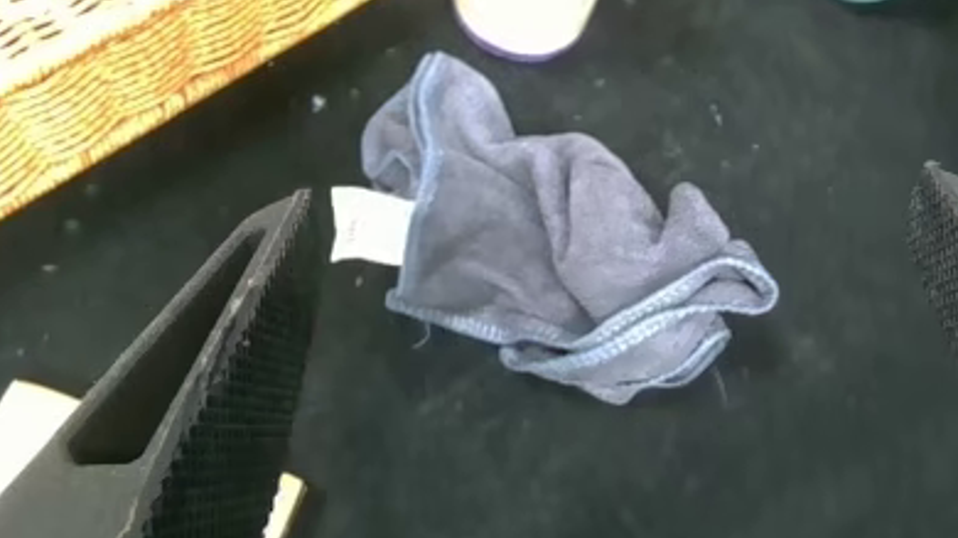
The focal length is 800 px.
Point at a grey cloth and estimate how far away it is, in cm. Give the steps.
Position in the image: (553, 271)
Edges: (362, 151), (723, 345)
Size in the image = √((723 − 362)² + (345 − 151)²) = 410 px
True size ≈ 15.5 cm
Depth = focal length × true size / size in the image = 800 × 15.5 / 410 = 30.2 cm
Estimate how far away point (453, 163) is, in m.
0.275
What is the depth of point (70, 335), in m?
0.274
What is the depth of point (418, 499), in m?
0.275
